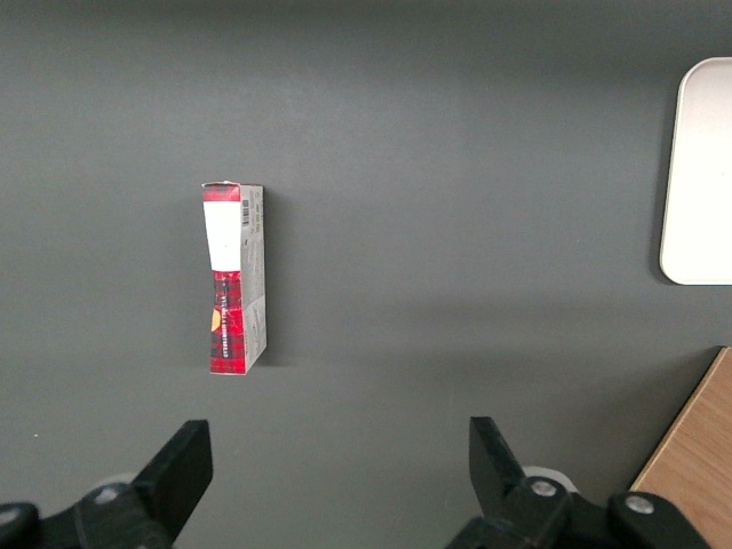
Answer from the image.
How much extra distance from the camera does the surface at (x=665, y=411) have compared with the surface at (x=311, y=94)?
About 0.08 m

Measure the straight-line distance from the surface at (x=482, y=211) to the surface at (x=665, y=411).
About 0.36 m

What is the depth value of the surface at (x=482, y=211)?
About 0.53 m

